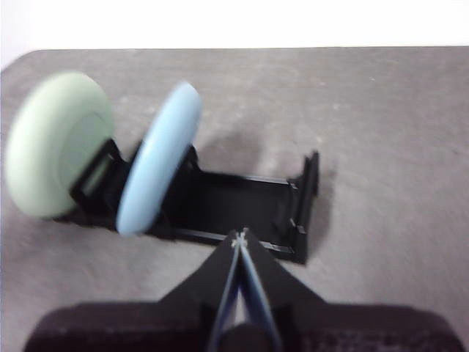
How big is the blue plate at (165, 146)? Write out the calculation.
True size ≈ 18.4 cm
Edge pixels: (123, 235), (193, 87)
Size in the image = sqrt((193 - 123)^2 + (235 - 87)^2) = 164 px
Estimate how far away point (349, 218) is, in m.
0.429
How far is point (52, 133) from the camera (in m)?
0.379
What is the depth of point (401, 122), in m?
0.528
